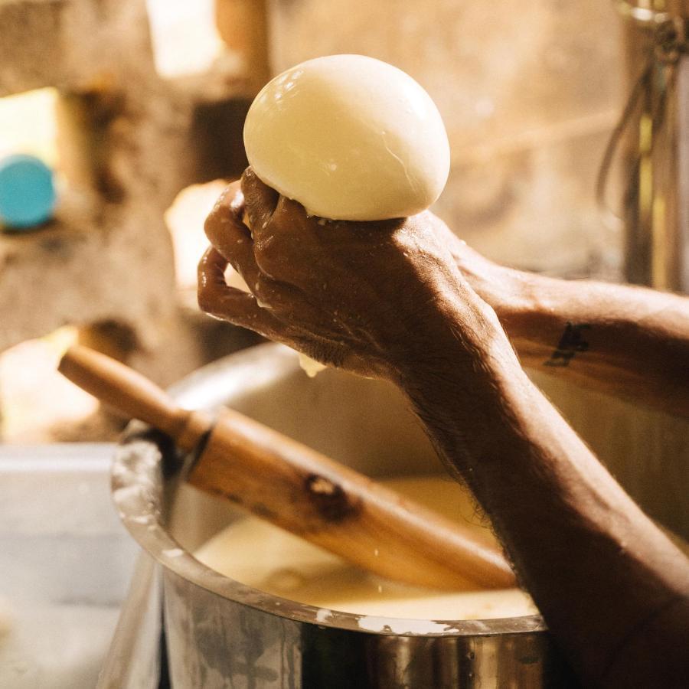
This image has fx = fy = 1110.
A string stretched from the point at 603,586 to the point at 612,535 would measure 2.7 centimetres.
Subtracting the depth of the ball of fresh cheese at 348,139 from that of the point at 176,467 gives 22.5 centimetres.
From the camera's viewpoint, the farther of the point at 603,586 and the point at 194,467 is the point at 194,467.
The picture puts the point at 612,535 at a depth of 57.5 centimetres.
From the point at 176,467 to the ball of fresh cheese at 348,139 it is 32.9 centimetres.
